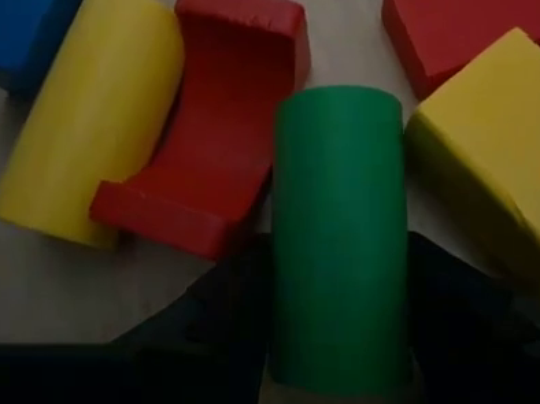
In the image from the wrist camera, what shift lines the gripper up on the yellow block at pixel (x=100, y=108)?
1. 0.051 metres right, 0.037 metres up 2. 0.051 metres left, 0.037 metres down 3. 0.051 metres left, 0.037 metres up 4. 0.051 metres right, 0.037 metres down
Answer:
3
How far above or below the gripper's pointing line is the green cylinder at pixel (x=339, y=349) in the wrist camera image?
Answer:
0.001 metres down
